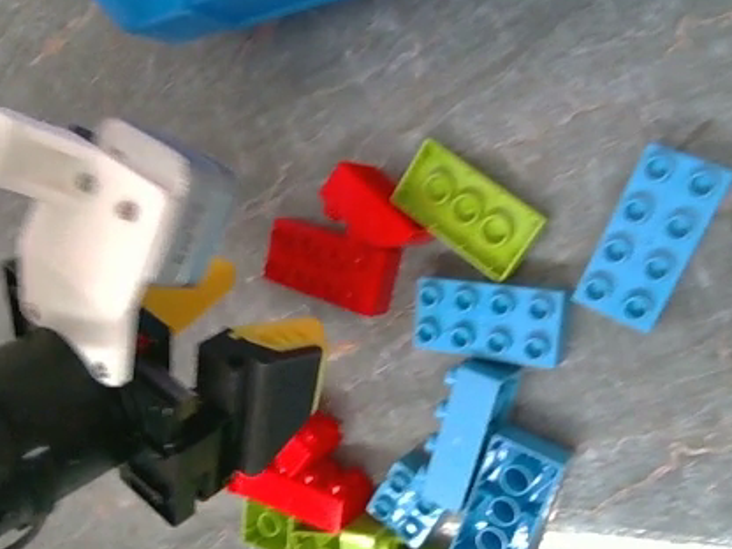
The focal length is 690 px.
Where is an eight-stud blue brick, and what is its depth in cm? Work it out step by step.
Position in the image: (523, 465)
Opposite edges: (472, 492), (546, 519)
Span in pixels = √((546 - 472)² + (519 - 492)²) = 79 px
True span ≈ 3.3 cm
Distance = focal length × true span / span in pixels = 690 × 3.3 / 79 = 28.8 cm
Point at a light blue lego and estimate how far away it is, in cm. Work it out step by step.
Position in the image: (676, 190)
Opposite edges: (612, 317), (692, 157)
Span in pixels = √((692 - 612)² + (317 - 157)²) = 179 px
True span ≈ 6.3 cm
Distance = focal length × true span / span in pixels = 690 × 6.3 / 179 = 24.3 cm
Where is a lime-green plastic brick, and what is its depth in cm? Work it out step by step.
Position in the image: (446, 192)
Opposite edges: (406, 170), (525, 253)
Span in pixels = √((525 - 406)² + (253 - 170)²) = 145 px
True span ≈ 6.4 cm
Distance = focal length × true span / span in pixels = 690 × 6.4 / 145 = 30.5 cm
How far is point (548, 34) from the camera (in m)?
0.278
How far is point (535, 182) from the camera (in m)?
0.290
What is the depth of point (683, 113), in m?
0.258
